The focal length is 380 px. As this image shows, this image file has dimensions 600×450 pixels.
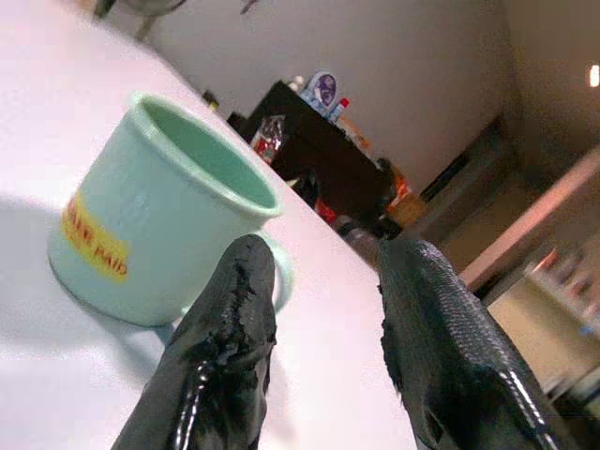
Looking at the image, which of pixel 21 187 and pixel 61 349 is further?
pixel 21 187

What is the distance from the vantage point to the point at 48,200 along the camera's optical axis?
19.8cm

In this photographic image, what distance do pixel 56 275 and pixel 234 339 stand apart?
0.445ft

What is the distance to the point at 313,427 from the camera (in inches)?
7.87

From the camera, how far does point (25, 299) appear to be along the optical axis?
0.146 metres

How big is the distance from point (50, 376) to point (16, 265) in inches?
2.12

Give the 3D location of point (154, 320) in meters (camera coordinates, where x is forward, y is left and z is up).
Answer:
(0.169, 0.065, -0.044)

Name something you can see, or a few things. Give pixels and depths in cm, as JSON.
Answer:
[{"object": "mug", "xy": [160, 217], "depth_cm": 14.2}]

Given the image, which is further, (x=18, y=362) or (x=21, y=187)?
(x=21, y=187)

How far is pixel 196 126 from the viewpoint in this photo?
199mm

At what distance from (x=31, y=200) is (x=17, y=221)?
0.020 meters

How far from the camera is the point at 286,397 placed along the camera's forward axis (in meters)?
0.204

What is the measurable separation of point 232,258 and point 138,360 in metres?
0.101

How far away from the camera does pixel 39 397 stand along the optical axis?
0.121m

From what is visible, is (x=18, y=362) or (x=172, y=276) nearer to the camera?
(x=18, y=362)

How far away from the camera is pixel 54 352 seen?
0.136m

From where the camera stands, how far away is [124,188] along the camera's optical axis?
0.142 metres

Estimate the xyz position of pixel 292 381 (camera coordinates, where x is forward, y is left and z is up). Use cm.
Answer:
(22.1, 0.4, -9.2)
